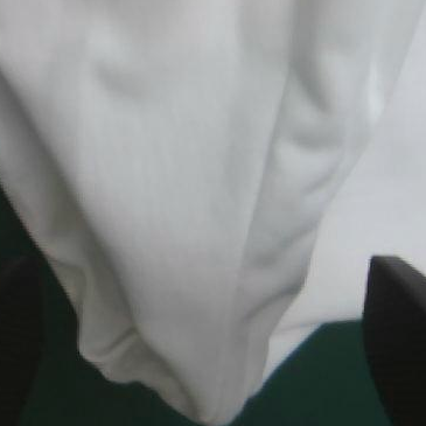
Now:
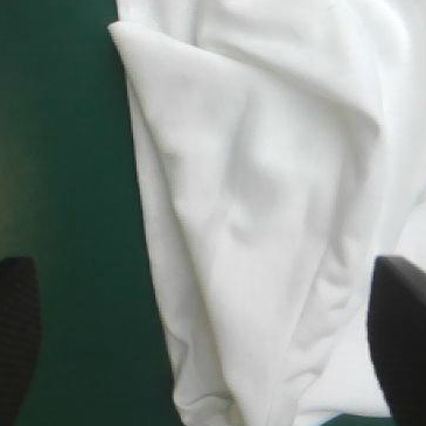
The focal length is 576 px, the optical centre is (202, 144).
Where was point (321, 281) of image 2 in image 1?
[284, 146]
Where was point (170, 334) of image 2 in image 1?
[54, 260]
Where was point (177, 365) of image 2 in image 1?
[77, 300]
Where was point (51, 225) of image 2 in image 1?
out of view
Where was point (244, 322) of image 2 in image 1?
[157, 240]
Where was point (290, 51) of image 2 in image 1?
out of view
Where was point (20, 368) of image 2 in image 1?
on the gripper
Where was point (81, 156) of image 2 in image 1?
out of view
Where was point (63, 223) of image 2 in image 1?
out of view
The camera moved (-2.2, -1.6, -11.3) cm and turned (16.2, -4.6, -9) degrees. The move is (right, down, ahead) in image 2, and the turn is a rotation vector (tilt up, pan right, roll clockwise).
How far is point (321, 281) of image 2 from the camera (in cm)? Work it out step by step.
In image 1: (284, 146)
Lens distortion: small
Corrected for the turn = (284, 146) rotated by (-16.2, 4.6, 9) degrees = (322, 332)
Disparity in y = 332 - 281 = 51 px
Pixels from centre = 332 - 144 = 188 px
Depth = (focal length * move down - pixels from centre * move ahead) / disparity = (576 * (-1.6) - 188 * (-11.3)) / 51 = (-921.6 - (-2124.4)) / 51 = 1202.8 / 51 = 23.6 cm
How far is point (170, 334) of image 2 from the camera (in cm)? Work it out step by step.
In image 1: (54, 260)
Lens distortion: small
Corrected for the turn = (54, 260) rotated by (-16.2, 4.6, 9) degrees = (60, 416)
Disparity in x = 60 - 170 = -110 px
Pixels from centre = 60 - 202 = -142 px
Depth = (focal length * move right - pixels from centre * move ahead) / disparity = (576 * (-2.2) - (-142) * (-11.3)) / (-110) = (-1267.2 - 1604.6) / (-110) = -2871.8 / (-110) = 26.1 cm
